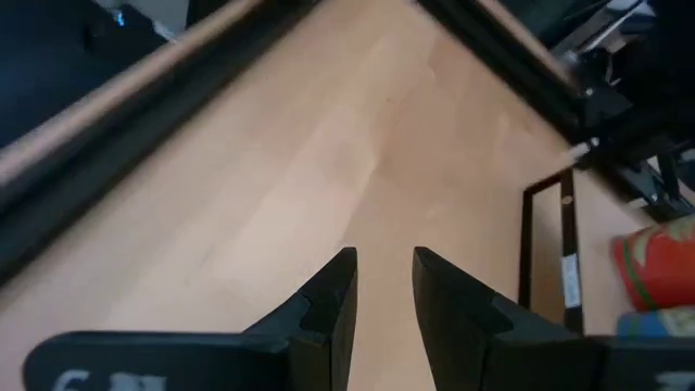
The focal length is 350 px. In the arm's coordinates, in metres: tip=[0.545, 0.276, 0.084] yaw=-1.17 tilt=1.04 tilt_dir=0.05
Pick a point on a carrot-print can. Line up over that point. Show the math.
Carrot-print can: at (653, 253)
Spot straight below the gripper: (292, 318)
Error right in the picture ≈ 0.215 m
Error up in the picture ≈ 0.052 m
Picture right, in the arm's axes = (cos(yaw), sin(yaw)) = (cos(-1.17), sin(-1.17)) = (0.390, -0.921)
Picture up, in the arm's axes = (-sin(yaw), cos(yaw)) = (0.921, 0.390)
Move = error right × picture right + error up × picture up = 0.215 × (0.390, -0.921) + 0.052 × (0.921, 0.390) = (0.132, -0.178) m
Target = tip + move = (0.545, 0.276) + (0.132, -0.178) = (0.677, 0.098) m
Length of the move = √(0.132² + (-0.178)²) = 0.222 m
Lined up already (within 0.02 m)? 0.222 ≥ 0.02, so no
